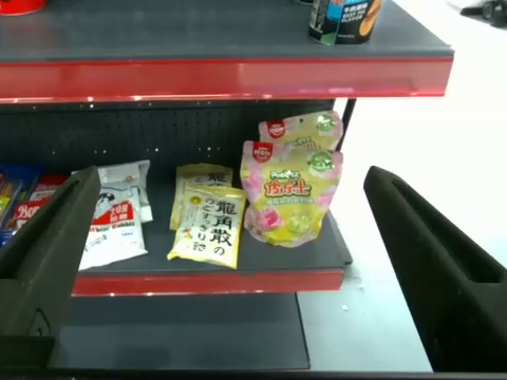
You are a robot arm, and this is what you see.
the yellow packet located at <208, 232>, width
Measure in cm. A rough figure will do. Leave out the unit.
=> 11
